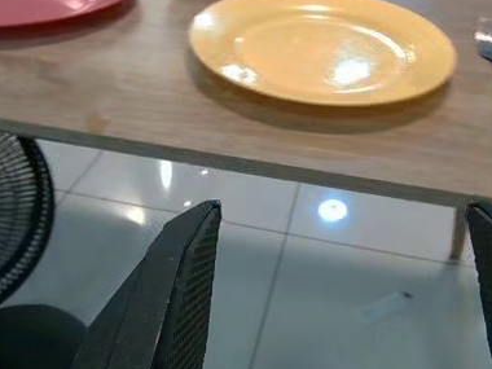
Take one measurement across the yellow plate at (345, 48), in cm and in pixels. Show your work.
Actual span ≈ 20.2 cm
Opposite edges: (189, 37), (455, 56)
Span in the image = √((455 − 189)² + (56 − 37)²) = 267 px
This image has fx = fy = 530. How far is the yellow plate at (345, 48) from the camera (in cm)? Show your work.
Distance = focal length × actual span ÷ span in the image = 530 × 20.2 ÷ 267 = 40.1 cm
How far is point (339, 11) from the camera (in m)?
0.48
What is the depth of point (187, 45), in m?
0.42
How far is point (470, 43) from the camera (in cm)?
45.2
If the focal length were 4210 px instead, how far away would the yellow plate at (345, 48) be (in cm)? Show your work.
Distance = focal length × actual span ÷ span in the image = 4210 × 20.2 ÷ 267 = 318.5 cm
